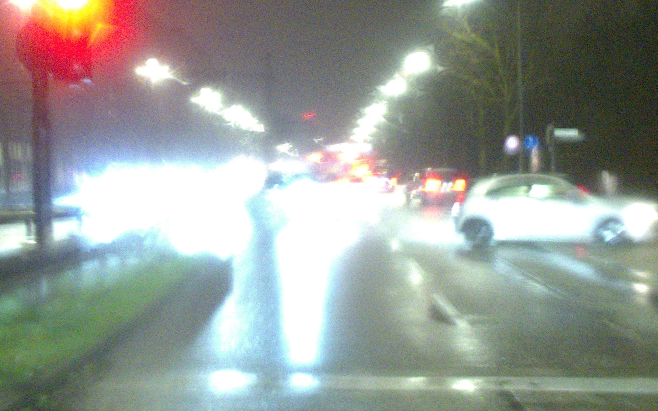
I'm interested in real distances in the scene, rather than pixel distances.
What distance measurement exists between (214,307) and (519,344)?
433 centimetres

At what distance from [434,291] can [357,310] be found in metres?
2.75

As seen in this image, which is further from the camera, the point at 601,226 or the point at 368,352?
the point at 601,226

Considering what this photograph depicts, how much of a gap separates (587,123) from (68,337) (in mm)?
41742

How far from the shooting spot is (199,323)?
12236mm

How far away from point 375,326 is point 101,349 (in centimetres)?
353

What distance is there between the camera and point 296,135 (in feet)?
160

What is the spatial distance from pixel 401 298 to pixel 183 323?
11.9 feet

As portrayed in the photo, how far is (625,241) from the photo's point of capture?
22.9 metres

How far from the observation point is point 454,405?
26.4 feet

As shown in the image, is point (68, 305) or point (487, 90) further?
point (487, 90)

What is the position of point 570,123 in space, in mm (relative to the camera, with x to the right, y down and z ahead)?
(10186, -3235, 49025)

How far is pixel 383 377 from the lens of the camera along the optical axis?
8.95m

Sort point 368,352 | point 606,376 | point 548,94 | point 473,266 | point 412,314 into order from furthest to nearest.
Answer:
1. point 548,94
2. point 473,266
3. point 412,314
4. point 368,352
5. point 606,376

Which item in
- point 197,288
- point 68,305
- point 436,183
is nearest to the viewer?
point 68,305

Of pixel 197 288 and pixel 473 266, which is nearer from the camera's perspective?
pixel 197 288

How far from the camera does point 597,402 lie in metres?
8.07

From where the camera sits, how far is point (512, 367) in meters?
9.62

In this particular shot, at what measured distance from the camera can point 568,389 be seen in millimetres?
8607

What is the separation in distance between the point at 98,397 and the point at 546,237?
16594 mm

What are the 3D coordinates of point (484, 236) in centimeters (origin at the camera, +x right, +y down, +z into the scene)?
(322, 71, 2407)

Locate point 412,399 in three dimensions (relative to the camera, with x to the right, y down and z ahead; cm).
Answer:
(60, 138, 821)

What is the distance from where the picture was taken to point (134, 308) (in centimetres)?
1197
